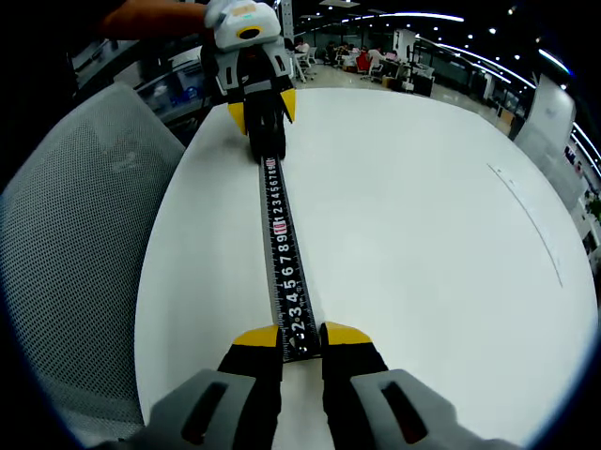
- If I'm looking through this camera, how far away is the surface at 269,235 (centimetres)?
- That's 16.4 cm.
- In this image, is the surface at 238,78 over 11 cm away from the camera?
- Yes
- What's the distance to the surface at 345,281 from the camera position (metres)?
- Roughly 0.147 m.
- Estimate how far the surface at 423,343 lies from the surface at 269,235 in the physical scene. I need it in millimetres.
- Roughly 153 mm.
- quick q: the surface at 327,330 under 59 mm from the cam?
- No
